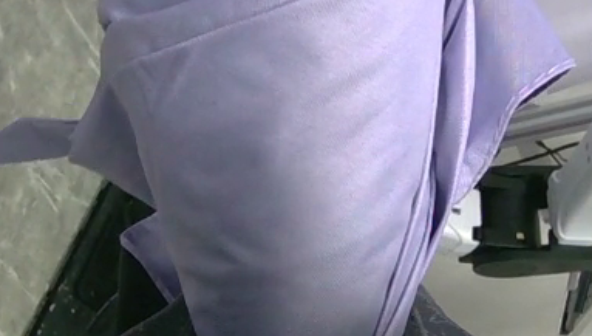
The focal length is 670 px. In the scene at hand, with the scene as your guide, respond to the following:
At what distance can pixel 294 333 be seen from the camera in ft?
0.30

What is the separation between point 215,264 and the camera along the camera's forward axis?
89 mm

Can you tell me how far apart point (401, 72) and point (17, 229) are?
526 mm

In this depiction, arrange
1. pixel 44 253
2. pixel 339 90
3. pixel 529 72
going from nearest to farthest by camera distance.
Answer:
pixel 339 90
pixel 529 72
pixel 44 253

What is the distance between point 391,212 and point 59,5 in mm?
606

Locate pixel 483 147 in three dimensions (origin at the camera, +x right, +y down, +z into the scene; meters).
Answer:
(0.030, -0.003, 0.105)

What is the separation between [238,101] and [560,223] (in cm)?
51.4

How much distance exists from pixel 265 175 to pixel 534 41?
2.11 inches

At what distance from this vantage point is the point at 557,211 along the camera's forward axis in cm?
54.1

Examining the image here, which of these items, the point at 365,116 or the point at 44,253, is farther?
the point at 44,253

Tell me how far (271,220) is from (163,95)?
0.79 inches

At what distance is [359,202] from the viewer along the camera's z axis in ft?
0.28

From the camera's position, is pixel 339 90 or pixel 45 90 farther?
pixel 45 90

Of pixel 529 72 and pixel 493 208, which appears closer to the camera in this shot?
pixel 529 72

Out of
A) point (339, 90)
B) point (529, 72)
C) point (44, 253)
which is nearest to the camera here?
point (339, 90)

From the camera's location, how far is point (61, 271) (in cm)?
57.1

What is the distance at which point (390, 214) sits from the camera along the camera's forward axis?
0.09 m

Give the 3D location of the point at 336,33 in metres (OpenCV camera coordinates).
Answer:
(0.005, -0.015, 0.077)

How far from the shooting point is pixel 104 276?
1.975ft

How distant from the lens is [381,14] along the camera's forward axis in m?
0.08

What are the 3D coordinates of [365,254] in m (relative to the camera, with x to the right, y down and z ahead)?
(0.009, 0.011, 0.088)

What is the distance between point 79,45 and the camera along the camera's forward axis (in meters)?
0.64

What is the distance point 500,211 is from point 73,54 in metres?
0.41
